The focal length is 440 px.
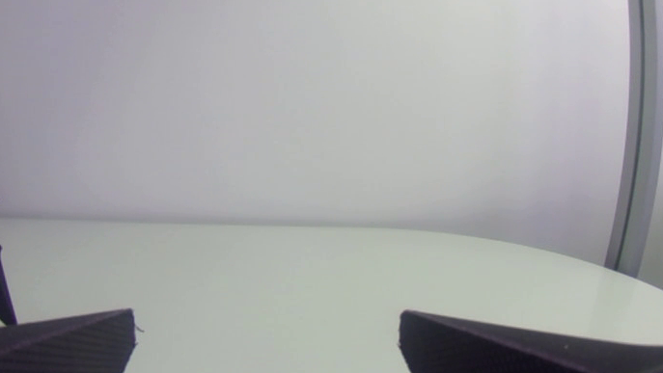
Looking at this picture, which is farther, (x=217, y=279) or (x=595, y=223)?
(x=595, y=223)

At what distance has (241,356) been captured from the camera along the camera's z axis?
0.387m

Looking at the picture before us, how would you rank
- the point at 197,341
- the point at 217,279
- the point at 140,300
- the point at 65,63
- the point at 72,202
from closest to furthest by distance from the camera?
1. the point at 197,341
2. the point at 140,300
3. the point at 217,279
4. the point at 65,63
5. the point at 72,202

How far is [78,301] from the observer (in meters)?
0.453

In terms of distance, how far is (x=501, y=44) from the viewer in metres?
0.755

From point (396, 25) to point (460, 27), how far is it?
0.122 meters

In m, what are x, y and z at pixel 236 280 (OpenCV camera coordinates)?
(-0.119, 0.121, 0.547)

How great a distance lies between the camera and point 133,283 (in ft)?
1.683

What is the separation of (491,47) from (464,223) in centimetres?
33.5

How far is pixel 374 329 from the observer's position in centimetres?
44.9

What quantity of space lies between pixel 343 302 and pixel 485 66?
51.6 centimetres

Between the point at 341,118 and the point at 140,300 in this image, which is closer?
the point at 140,300

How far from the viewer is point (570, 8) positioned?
745mm

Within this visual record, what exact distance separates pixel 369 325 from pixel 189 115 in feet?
1.613

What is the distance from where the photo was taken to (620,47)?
2.520 ft

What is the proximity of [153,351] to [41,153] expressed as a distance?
58.3 centimetres

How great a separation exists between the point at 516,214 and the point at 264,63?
0.559 metres

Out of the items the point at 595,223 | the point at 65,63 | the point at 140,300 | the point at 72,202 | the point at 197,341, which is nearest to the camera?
the point at 197,341

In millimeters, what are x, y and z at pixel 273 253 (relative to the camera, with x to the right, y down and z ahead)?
(-85, 100, 649)

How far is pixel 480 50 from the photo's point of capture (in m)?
0.755

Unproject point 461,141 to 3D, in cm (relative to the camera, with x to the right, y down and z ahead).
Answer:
(24.1, -8.4, 79.0)

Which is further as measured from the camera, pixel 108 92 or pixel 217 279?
pixel 108 92

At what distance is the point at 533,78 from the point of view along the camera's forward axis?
0.773 m
